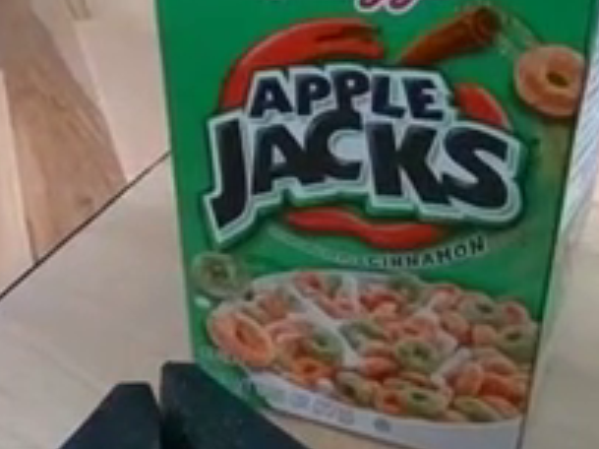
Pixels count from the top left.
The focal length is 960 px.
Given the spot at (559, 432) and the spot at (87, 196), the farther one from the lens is the spot at (87, 196).
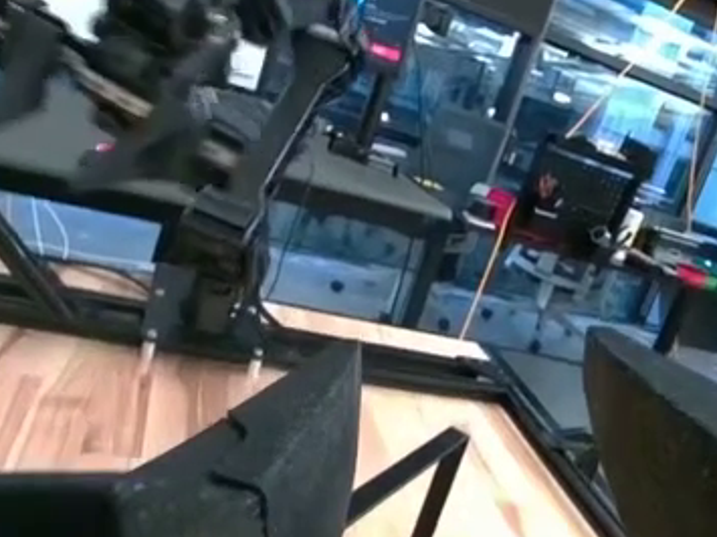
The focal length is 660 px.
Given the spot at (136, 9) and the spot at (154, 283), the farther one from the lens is the spot at (154, 283).
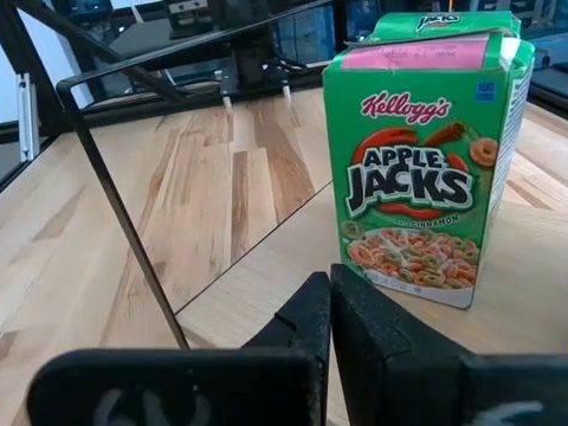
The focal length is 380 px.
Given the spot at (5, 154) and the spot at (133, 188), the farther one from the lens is the spot at (5, 154).
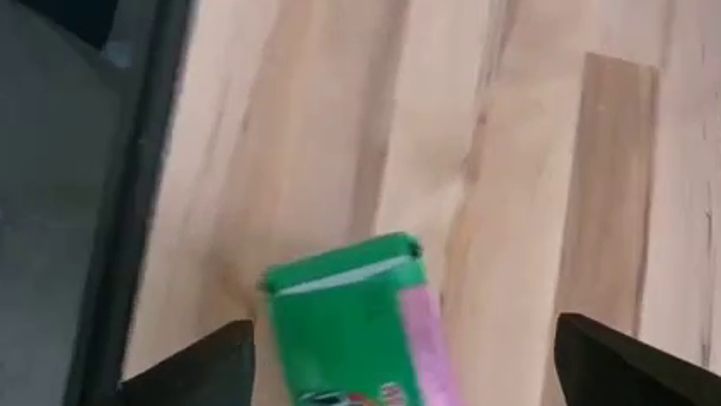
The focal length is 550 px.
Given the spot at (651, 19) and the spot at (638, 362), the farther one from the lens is the spot at (651, 19).
